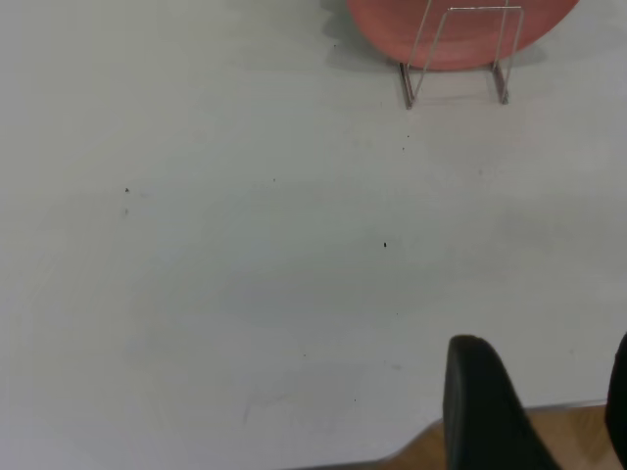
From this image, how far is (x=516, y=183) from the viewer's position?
496mm

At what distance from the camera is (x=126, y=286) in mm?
457

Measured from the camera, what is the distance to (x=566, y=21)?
1.884ft

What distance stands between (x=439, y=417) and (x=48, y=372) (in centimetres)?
27.5

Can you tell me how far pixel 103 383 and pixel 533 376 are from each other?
0.994ft

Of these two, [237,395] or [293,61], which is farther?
[293,61]

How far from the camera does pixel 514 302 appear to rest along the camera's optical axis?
0.45 meters

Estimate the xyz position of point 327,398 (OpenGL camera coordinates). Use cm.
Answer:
(0.5, -10.9, -42.0)

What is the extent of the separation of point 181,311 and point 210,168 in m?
0.13

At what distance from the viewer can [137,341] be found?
17.25 inches

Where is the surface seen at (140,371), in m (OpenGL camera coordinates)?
(-0.127, -0.092, -0.429)

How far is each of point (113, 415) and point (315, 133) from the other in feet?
0.90

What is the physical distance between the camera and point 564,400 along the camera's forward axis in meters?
0.42

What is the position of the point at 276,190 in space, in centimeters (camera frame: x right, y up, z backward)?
(-3.6, 4.3, -49.3)

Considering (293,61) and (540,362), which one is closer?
(540,362)

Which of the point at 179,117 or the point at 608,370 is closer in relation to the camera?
the point at 608,370

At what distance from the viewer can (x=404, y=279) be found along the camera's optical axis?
45.9 centimetres

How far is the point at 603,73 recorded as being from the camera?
0.55 metres

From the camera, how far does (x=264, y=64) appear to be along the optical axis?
0.55 m

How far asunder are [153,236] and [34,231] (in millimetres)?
93

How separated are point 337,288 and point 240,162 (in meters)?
0.14
